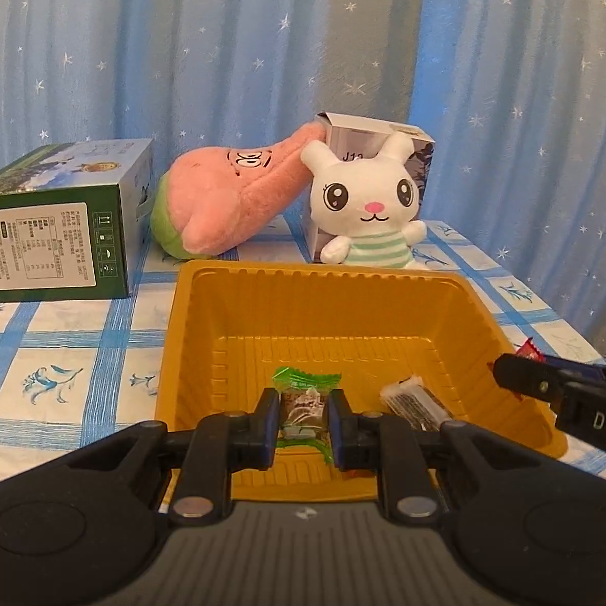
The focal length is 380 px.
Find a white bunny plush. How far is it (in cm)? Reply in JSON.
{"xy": [362, 201], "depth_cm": 38.1}
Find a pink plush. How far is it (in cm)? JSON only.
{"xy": [223, 194], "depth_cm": 41.0}
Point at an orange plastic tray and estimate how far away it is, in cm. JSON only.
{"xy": [376, 328], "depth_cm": 36.9}
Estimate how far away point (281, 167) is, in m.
0.434
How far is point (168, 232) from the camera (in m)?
0.421
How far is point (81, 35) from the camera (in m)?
0.470
